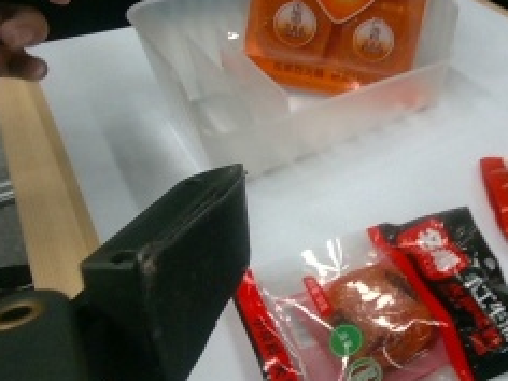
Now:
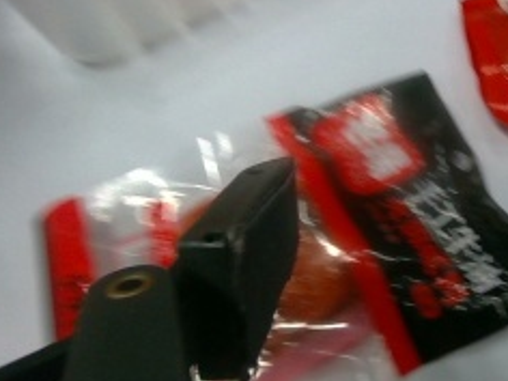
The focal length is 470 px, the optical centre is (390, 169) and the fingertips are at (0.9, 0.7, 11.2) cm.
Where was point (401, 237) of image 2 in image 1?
[462, 306]
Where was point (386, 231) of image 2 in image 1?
[453, 302]
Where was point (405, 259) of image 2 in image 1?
[465, 319]
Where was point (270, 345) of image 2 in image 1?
[385, 365]
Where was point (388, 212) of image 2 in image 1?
[452, 290]
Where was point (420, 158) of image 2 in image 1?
[466, 260]
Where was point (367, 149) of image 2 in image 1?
[433, 252]
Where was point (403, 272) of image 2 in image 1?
[464, 326]
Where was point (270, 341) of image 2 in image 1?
[385, 362]
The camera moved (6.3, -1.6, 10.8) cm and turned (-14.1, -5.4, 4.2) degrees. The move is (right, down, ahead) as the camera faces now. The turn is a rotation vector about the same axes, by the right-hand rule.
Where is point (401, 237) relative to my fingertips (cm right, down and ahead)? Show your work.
Match in image 1: (462, 306)
Lens distortion: small
Corrected for the turn = (462, 306) rotated by (14.1, 5.4, -4.2) degrees = (510, 181)
Shift in x = 510 - 401 = 109 px
Pixels from centre = 510 - 390 = 120 px
Depth = (focal length * move right - pixels from centre * move ahead) / shift = (470 * 6.3 - 120 * 10.8) / 109 = (2961 - 1296) / 109 = 1665 / 109 = 15.3 cm
Right of the camera = (x - centre x) * depth / focal length = (401 - 390) * 15.3 / 470 = 0.4 cm
Down from the camera = (y - centre y) * depth / focal length = (237 - 169) * 15.3 / 470 = 2.2 cm
From the fingertips = (right, down, depth) - fingertips = (0.4, 2.2, 15.3) - (0.9, 0.7, 11.2) = (-0.5, 1.5, 4.1) cm
Between the fingers? no
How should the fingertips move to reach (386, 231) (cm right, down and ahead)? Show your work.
Match in image 1: (453, 302)
Lens distortion: small
Corrected for the turn = (453, 302) rotated by (14.1, 5.4, -4.2) degrees = (501, 178)
Shift in x = 501 - 386 = 115 px
Pixels from centre = 501 - 390 = 111 px
Depth = (focal length * move right - pixels from centre * move ahead) / shift = (470 * 6.3 - 111 * 10.8) / 115 = (2961 - 1198.8) / 115 = 1762.2 / 115 = 15.3 cm
Right of the camera = (x - centre x) * depth / focal length = (386 - 390) * 15.3 / 470 = -0.1 cm
Down from the camera = (y - centre y) * depth / focal length = (231 - 169) * 15.3 / 470 = 2.0 cm
From the fingertips = (right, down, depth) - fingertips = (-0.1, 2.0, 15.3) - (0.9, 0.7, 11.2) = (-1.0, 1.3, 4.1) cm
Between the fingers? no
